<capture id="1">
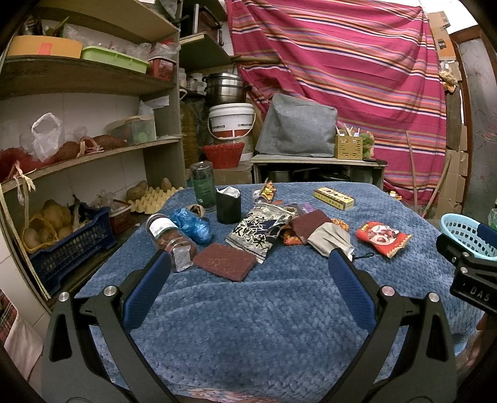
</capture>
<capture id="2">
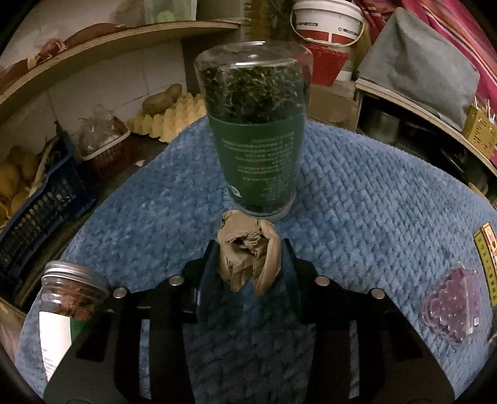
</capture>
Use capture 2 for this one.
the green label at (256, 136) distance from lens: 8.9 cm.
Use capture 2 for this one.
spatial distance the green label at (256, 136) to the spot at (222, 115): 2.0 cm.
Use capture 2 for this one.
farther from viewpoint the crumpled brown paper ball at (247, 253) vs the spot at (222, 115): The crumpled brown paper ball at (247, 253).
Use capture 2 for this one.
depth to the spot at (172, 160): 22.1 cm.
